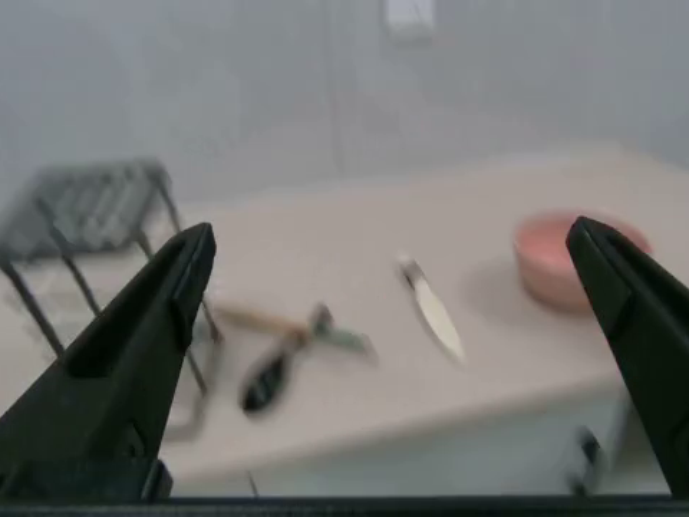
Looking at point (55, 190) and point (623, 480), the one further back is point (623, 480).
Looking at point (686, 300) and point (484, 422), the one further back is point (484, 422).
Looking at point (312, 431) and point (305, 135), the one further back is point (305, 135).
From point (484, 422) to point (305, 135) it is 0.615m.
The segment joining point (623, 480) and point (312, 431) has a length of 0.421m.
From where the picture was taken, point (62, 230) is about 0.368m away.
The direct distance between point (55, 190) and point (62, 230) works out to 0.087m.
